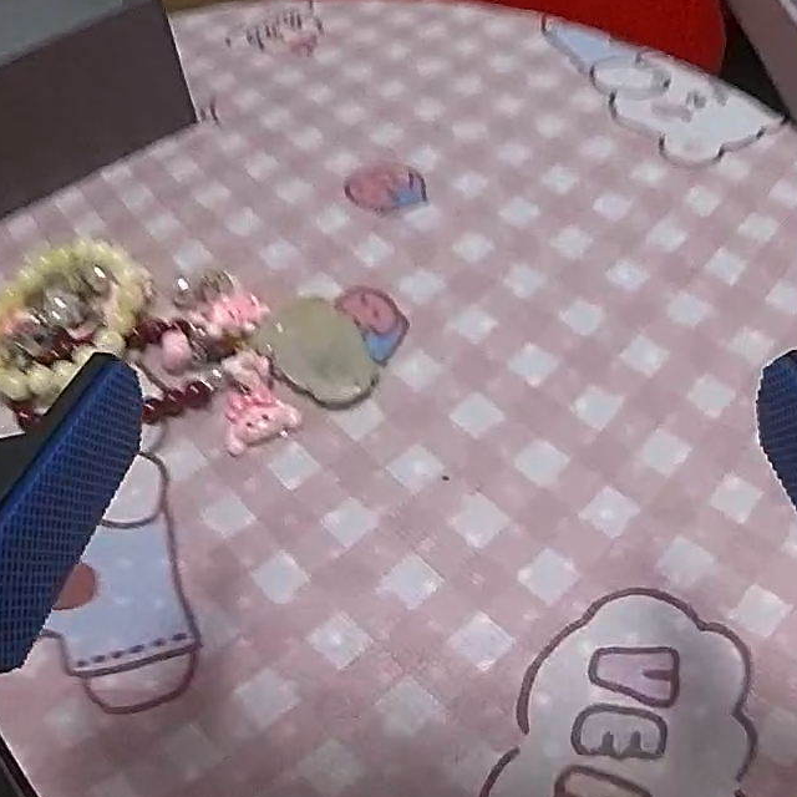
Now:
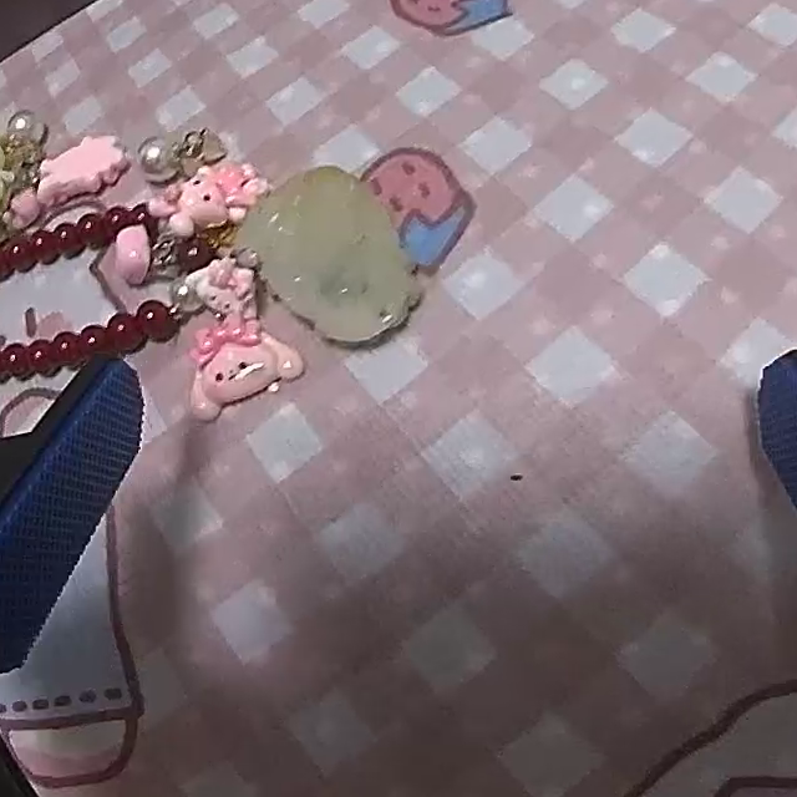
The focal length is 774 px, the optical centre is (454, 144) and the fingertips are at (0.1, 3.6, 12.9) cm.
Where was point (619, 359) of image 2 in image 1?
[505, 409]
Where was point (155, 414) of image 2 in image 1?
[197, 454]
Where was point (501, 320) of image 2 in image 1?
[430, 390]
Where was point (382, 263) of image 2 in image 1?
[356, 354]
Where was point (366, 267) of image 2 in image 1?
[345, 356]
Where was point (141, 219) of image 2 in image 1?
[180, 328]
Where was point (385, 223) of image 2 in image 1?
[353, 331]
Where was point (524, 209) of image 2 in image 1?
[442, 324]
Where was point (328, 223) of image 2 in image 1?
[317, 330]
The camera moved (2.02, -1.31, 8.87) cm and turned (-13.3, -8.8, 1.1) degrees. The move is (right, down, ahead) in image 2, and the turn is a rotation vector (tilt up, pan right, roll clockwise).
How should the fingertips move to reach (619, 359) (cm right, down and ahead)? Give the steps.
In image 1: (505, 409)
Lens distortion: small
With the camera's turn undone = (505, 409) rotated by (13.3, 8.8, -1.1) degrees = (625, 221)
Parallax in y = 221 - 359 = -138 px
Pixels from centre = 221 - 144 = 77 px
Depth = (focal length * move down - pixels from centre * move ahead) / parallax = (774 * (-1.31) - 77 * 8.87) / (-138) = (-1013.94 - 682.99) / (-138) = -1696.93 / (-138) = 12.3 cm
Right of the camera: about 2.7 cm
Down from the camera: about 3.5 cm
Offset = (right, down, depth) - fingertips = (2.7, 3.5, 12.3) - (0.1, 3.6, 12.9) = (2.6, -0.1, -0.6) cm
Would the fingertips close on that exact spot? maybe
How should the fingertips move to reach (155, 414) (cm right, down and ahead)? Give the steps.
In image 1: (197, 454)
Lens distortion: significant, but it mostly cancels in the depth
With the camera's turn undone = (197, 454) rotated by (13.3, 8.8, -1.1) degrees = (339, 256)
Parallax in x = 339 - 155 = 184 px
Pixels from centre = 339 - 454 = -115 px
Depth = (focal length * move right - pixels from centre * move ahead) / parallax = (774 * 2.02 - (-115) * 8.87) / 184 = (1563.48 - (-1020.05)) / 184 = 2583.53 / 184 = 14.0 cm
Right of the camera: about -6.0 cm
Down from the camera: about 5.4 cm
Offset = (right, down, depth) - fingertips = (-6.0, 5.4, 14.0) - (0.1, 3.6, 12.9) = (-6.1, 1.8, 1.1) cm
Would the fingertips close on that exact spot? no
